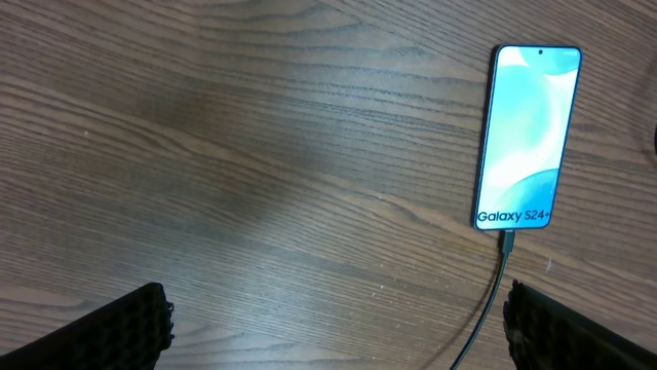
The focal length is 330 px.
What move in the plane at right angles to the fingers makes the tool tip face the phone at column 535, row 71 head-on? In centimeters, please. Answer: 16.8 centimetres right / 3.7 centimetres up
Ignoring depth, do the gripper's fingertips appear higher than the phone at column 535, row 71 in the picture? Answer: no
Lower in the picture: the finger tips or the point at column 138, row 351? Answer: the point at column 138, row 351
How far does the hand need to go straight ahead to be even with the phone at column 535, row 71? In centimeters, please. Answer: ~21.2 centimetres
